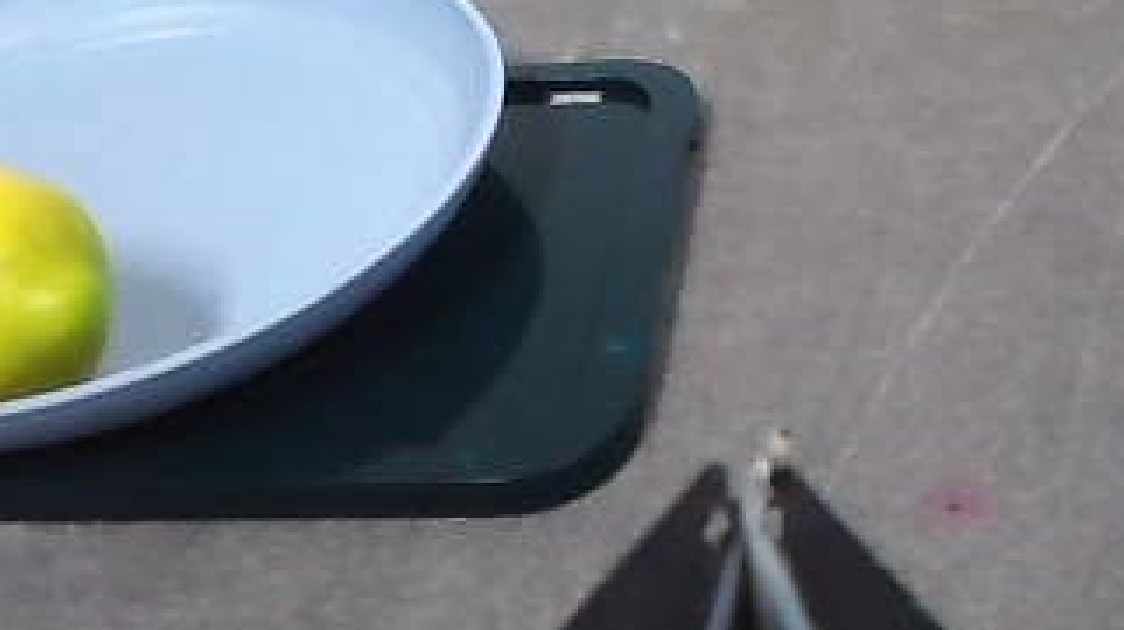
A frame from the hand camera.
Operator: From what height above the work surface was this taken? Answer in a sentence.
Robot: The camera is at 21.4 centimeters.
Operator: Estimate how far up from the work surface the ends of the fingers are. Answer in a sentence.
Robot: The drop is 12.0 centimeters.
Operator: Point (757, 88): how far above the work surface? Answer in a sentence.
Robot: It's 0.0 centimeters up.
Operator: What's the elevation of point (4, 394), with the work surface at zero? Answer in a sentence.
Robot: It's 3.0 centimeters up.
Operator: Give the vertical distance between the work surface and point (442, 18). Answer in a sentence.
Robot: Its height is 3.3 centimeters.
